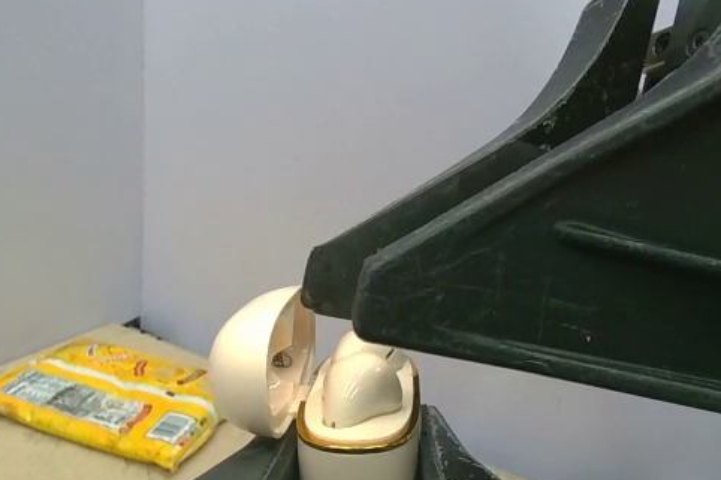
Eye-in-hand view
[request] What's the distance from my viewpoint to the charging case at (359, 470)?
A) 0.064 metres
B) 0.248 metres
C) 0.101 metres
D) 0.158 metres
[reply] C
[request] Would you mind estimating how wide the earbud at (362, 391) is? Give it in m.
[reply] 0.015 metres.
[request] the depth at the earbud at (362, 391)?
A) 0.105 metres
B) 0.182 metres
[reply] A
